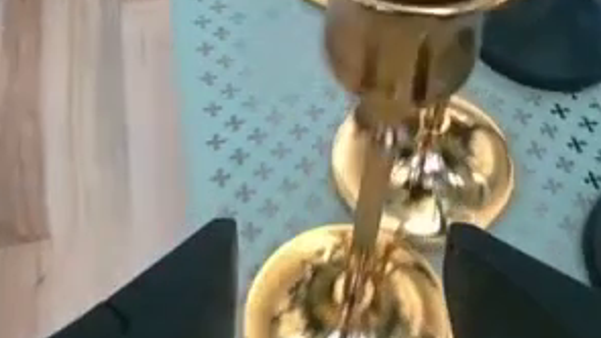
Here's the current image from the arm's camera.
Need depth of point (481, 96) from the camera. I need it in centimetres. It's 26.3 cm away.
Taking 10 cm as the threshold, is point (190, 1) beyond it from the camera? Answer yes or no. yes
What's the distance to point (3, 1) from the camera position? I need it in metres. It's 0.481 m away.
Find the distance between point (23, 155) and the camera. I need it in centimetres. I'd say 41.2 cm.
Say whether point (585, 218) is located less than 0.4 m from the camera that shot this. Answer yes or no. yes
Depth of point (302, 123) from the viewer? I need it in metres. I'd estimate 0.259 m.
